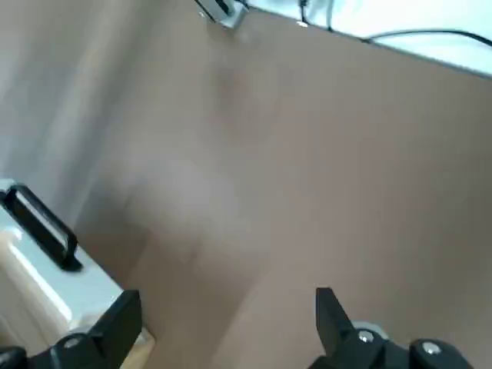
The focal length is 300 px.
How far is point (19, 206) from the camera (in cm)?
43.0
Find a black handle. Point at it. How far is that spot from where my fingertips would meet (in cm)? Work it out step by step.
Where the fingertips would meet: at (230, 290), depth: about 15.6 cm
Black handle: at (60, 251), depth: about 38.7 cm
Ahead = object depth - fingertip depth = 38.7 - 15.6 = 23.1 cm
Right of the fingertips: about -23.6 cm
Down from the fingertips: about 3.2 cm
Straight-line distance = sqrt(ahead^2 + right^2 + down^2) = sqrt(23.1^2 + (-23.6)^2 + 3.2^2) = 33.2 cm
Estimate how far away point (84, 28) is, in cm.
64.2
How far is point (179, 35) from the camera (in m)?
0.53
